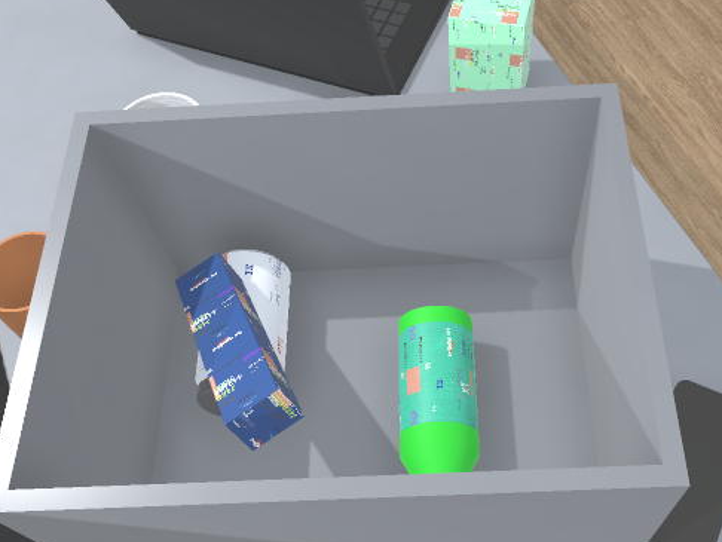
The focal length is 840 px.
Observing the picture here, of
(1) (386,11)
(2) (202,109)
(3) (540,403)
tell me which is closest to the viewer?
(2) (202,109)

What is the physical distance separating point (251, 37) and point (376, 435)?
0.444 metres

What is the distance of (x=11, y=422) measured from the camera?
20.41 inches

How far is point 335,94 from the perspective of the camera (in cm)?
92.9

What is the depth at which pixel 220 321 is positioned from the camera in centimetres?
64.0

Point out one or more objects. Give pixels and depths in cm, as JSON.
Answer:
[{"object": "bottle", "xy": [437, 391], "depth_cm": 65.9}, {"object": "box", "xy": [236, 354], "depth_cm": 60.7}]

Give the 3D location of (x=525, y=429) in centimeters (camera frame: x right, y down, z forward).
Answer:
(13.9, 13.5, 70.0)

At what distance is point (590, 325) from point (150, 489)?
1.240 ft

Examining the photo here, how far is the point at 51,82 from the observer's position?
0.985 m

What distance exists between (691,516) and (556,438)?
12.2 cm

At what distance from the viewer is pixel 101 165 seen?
0.657 meters

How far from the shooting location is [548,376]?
2.371 feet

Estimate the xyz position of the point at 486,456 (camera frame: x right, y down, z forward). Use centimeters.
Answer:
(10.5, 15.6, 69.2)

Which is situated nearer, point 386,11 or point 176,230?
point 176,230

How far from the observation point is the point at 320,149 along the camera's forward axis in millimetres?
656

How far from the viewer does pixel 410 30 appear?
37.41 inches

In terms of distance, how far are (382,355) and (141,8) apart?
475mm
